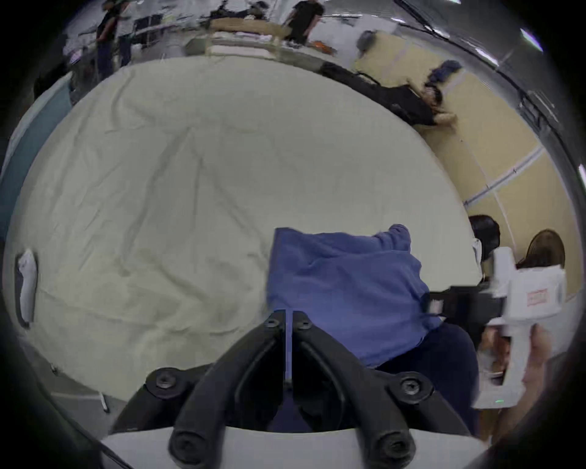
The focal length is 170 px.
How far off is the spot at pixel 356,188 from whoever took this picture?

Roughly 33.0 centimetres from the viewpoint.

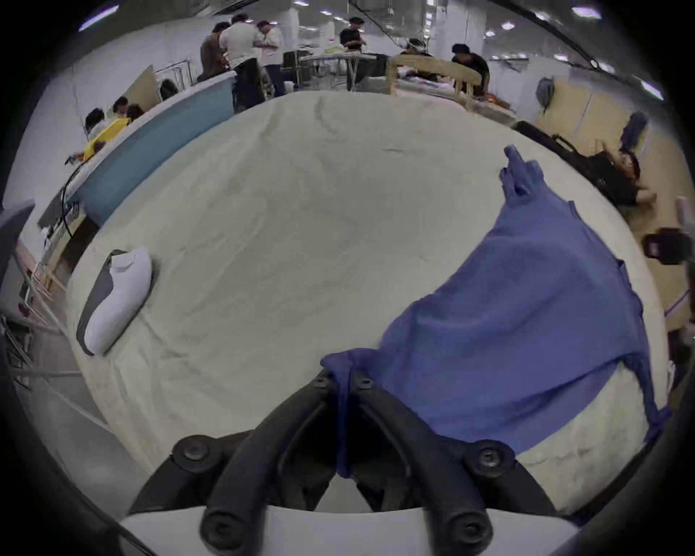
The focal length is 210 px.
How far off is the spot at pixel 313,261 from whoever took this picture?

Roughly 17.3 centimetres from the viewpoint.

